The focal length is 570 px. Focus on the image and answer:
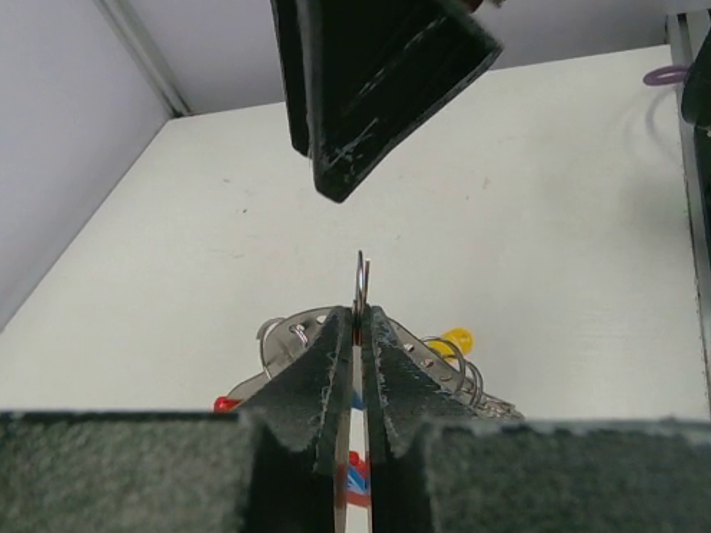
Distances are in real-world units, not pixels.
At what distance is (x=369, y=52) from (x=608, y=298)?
1.003 ft

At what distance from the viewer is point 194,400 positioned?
1.588 feet

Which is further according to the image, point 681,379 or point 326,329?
point 681,379

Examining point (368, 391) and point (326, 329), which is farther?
point (326, 329)

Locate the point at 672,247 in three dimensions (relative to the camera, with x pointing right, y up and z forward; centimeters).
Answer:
(23.9, 1.4, 41.9)

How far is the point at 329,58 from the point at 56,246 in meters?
0.678

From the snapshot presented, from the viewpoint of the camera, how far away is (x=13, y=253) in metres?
0.695

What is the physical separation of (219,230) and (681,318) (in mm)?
462

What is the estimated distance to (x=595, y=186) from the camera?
1.596ft

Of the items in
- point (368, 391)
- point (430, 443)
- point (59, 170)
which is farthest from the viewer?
point (59, 170)

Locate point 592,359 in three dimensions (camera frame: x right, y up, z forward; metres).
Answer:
(0.162, -0.064, 0.383)

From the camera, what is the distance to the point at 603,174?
49.2 cm

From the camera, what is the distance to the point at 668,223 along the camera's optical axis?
43.5cm

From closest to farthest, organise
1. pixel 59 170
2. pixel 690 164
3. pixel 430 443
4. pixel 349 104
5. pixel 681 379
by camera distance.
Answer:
1. pixel 430 443
2. pixel 349 104
3. pixel 681 379
4. pixel 690 164
5. pixel 59 170

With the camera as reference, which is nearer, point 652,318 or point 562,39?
point 652,318

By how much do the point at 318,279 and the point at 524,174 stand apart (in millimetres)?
218

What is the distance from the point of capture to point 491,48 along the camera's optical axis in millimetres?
179

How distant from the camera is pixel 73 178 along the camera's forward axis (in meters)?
0.770

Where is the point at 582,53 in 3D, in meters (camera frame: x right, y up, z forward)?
(0.280, 0.262, 0.679)

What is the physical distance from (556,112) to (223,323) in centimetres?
39.5

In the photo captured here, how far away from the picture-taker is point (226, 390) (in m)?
0.479

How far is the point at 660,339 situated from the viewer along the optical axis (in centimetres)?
37.6

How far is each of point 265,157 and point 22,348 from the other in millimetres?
352
